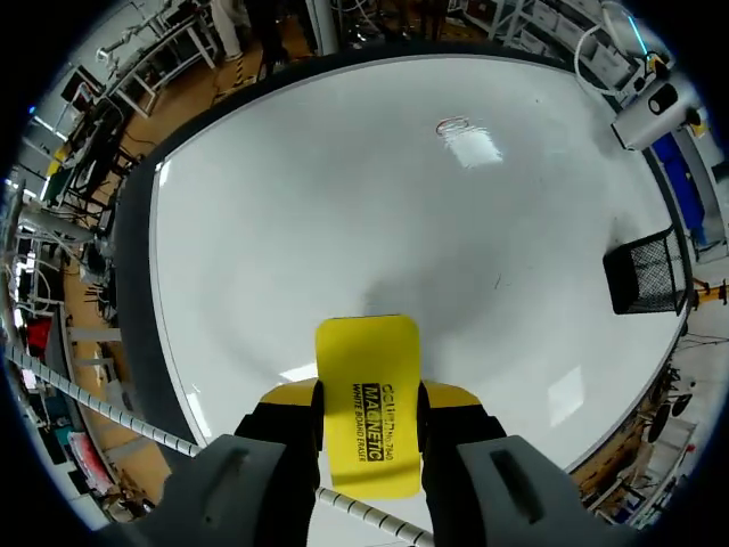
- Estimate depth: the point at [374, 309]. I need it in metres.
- 0.182 m
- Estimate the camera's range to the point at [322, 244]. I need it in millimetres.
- 191 mm
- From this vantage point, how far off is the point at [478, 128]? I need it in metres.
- 0.200 m
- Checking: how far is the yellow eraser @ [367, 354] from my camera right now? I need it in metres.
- 0.104 m
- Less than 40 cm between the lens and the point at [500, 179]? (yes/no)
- yes
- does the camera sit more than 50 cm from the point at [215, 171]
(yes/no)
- no
